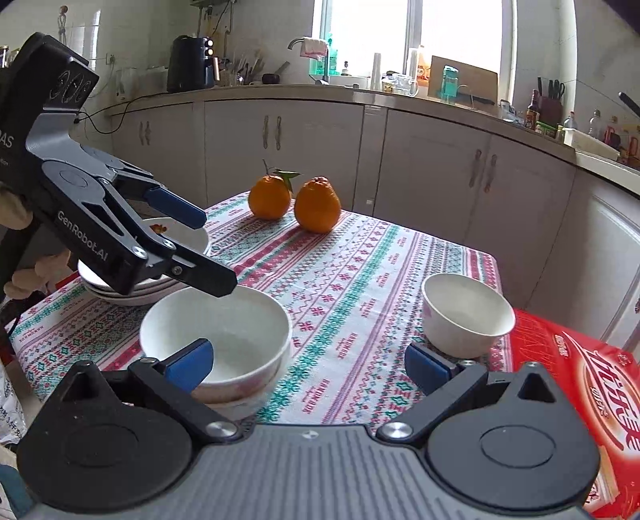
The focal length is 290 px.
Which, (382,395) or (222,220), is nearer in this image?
(382,395)

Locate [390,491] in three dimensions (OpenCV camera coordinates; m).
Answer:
(0.013, 0.035, 0.037)

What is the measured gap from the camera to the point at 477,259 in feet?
1.58

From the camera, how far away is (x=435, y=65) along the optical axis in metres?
1.08

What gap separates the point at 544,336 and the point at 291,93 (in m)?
1.11

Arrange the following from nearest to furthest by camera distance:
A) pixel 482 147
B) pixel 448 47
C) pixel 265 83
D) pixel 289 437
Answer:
1. pixel 289 437
2. pixel 482 147
3. pixel 448 47
4. pixel 265 83

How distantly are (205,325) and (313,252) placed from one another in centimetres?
23.7

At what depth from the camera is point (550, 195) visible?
79.9 cm

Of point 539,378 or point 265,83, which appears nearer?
point 539,378

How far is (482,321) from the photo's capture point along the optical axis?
0.30 meters

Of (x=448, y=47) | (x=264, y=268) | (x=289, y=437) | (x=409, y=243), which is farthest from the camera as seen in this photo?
(x=448, y=47)

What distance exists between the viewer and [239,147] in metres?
1.22

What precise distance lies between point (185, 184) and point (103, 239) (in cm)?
152.3

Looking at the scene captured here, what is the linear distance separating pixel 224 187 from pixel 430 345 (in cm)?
128.1

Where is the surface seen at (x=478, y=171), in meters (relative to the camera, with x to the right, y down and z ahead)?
(0.598, -0.366, 0.894)

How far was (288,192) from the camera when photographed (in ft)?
1.71

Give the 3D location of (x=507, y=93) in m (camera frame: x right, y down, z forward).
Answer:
(1.019, -0.934, 1.067)

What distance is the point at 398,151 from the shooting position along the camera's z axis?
982 mm

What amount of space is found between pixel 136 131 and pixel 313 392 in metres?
1.79

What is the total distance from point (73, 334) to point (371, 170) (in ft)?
3.46

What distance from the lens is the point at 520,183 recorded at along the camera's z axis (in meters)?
0.84

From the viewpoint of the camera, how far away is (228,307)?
9.83 inches

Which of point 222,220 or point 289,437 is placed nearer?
point 289,437
